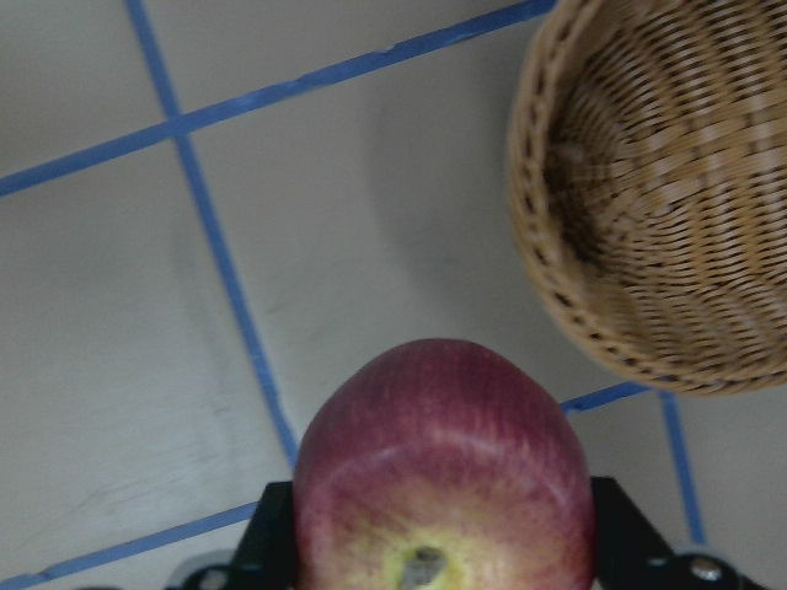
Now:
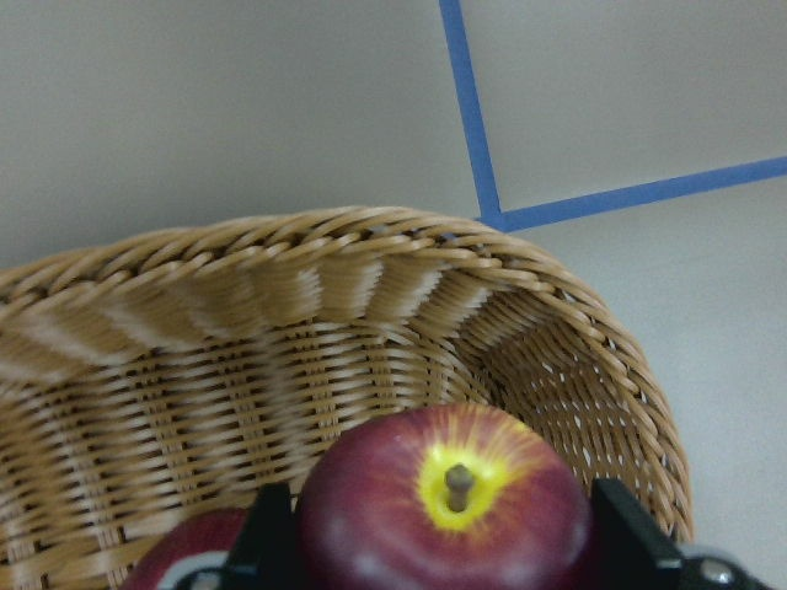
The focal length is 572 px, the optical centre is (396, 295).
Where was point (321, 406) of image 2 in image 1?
out of view
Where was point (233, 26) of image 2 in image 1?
out of view
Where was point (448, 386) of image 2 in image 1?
out of view
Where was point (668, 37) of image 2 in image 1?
out of view
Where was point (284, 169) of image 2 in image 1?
out of view
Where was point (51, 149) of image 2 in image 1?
out of view
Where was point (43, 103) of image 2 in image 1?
out of view
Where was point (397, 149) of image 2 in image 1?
out of view
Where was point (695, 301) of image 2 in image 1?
out of view
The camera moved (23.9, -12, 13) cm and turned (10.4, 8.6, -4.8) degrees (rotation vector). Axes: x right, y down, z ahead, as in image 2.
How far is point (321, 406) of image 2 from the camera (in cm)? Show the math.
In image 1: out of view, so can't triangulate
Depth ~ 24.6 cm
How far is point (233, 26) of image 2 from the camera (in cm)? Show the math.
In image 1: out of view, so can't triangulate
Depth ~ 24.7 cm
